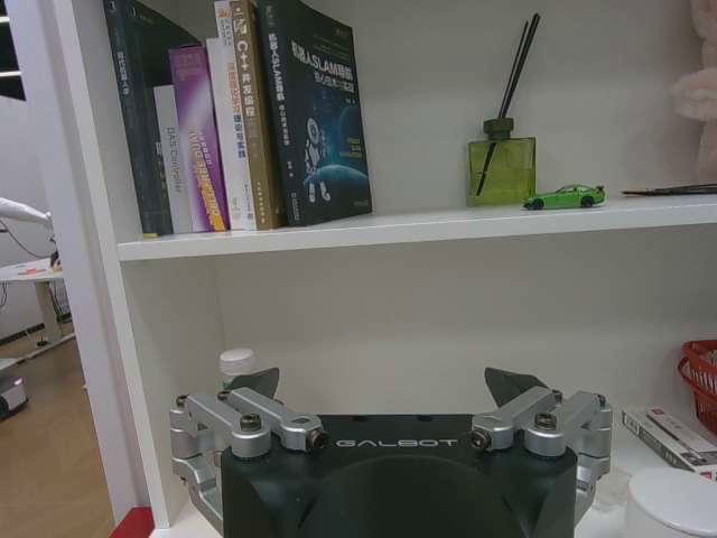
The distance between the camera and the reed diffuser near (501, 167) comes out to sixty-one centimetres.
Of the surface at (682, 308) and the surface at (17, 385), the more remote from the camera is the surface at (17, 385).
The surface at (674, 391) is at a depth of sixty-nine centimetres.
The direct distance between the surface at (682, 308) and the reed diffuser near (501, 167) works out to thirty-six centimetres.
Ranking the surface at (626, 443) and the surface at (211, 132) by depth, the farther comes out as the surface at (626, 443).
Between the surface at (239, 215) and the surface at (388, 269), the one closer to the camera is the surface at (239, 215).
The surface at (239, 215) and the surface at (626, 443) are sixty-one centimetres apart.
